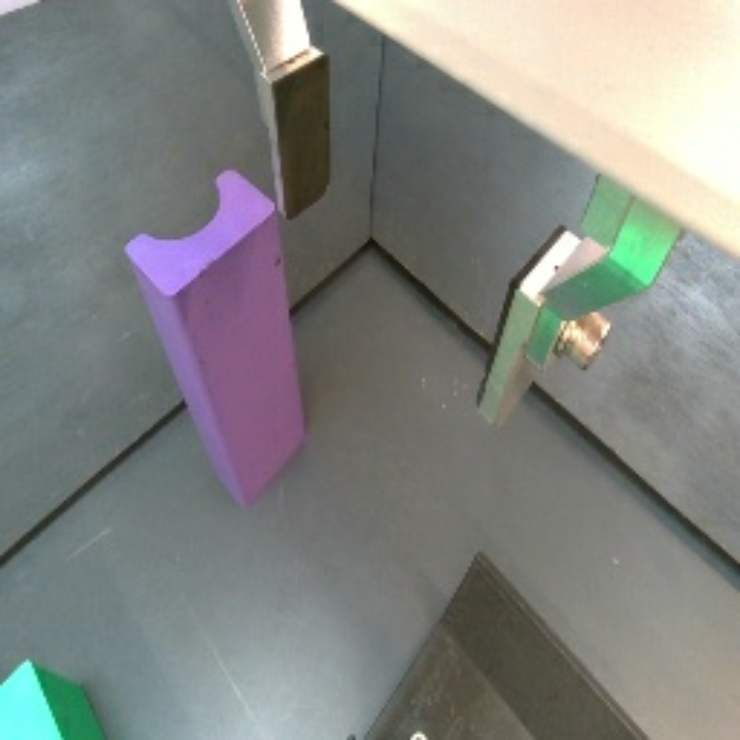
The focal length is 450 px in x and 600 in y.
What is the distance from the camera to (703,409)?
28.4 centimetres

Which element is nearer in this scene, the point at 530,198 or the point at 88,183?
the point at 88,183

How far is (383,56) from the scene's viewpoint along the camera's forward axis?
403mm

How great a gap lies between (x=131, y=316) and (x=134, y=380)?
0.109 feet

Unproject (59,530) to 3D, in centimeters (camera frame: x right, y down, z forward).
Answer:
(-19.8, 7.7, 29.4)

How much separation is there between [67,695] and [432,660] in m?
0.191

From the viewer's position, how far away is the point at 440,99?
37.7 centimetres

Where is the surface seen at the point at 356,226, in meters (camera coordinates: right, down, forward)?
(-0.004, -0.099, 0.407)

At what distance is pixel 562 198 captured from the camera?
33.0cm

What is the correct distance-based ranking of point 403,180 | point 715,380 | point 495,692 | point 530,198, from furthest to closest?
point 403,180, point 530,198, point 715,380, point 495,692

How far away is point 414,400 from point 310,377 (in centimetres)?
8.1

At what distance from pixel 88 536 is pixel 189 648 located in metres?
0.093

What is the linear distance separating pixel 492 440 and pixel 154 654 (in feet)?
0.788

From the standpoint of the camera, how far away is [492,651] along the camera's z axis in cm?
24.6

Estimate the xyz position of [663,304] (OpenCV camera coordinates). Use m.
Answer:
(0.200, -0.034, 0.297)

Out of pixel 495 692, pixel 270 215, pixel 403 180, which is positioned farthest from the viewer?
pixel 403 180

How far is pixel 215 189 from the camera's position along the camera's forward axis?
339 mm

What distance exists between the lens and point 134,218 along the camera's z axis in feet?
1.018

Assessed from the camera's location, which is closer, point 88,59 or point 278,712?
point 278,712

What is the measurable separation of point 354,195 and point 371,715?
30.2 cm

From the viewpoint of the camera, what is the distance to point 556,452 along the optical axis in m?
0.322

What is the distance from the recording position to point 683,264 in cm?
29.1

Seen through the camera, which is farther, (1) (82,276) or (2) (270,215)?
(1) (82,276)
